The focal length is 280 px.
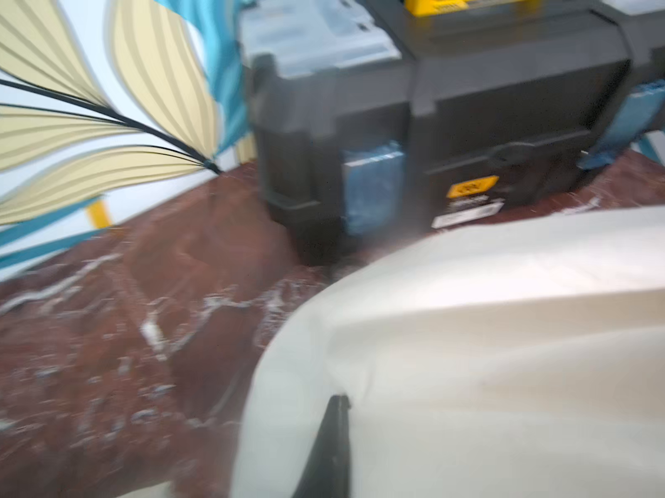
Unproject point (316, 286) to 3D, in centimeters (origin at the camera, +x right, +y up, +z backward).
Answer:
(-1.7, -3.8, -30.7)

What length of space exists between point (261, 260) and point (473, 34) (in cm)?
28.0

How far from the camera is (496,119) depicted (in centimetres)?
21.3

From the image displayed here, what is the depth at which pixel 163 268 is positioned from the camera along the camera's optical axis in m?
0.33

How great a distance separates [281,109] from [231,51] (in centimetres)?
22.3

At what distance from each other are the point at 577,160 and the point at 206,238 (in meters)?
0.43

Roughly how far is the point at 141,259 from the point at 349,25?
31.9cm

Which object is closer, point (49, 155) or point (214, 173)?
point (49, 155)

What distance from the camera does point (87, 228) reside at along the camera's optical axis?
36.0 centimetres

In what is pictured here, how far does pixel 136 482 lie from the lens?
231 millimetres

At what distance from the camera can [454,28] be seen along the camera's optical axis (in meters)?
0.21

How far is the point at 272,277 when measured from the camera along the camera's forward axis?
0.32 metres

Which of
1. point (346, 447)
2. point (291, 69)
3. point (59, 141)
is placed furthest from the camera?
point (59, 141)

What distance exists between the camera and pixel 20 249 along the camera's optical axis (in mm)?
333

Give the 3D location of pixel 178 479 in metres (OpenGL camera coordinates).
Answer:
(-0.121, -0.171, -0.229)

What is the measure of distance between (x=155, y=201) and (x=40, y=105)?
0.450 ft

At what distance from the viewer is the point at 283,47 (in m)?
0.20

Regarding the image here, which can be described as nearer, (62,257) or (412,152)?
(412,152)

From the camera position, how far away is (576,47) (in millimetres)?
200

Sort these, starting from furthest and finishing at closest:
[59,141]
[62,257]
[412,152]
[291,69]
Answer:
[62,257], [59,141], [412,152], [291,69]

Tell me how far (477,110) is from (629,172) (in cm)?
35.2

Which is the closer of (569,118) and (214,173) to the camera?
(569,118)

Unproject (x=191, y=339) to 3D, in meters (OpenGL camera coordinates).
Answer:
(-0.139, -0.084, -0.287)
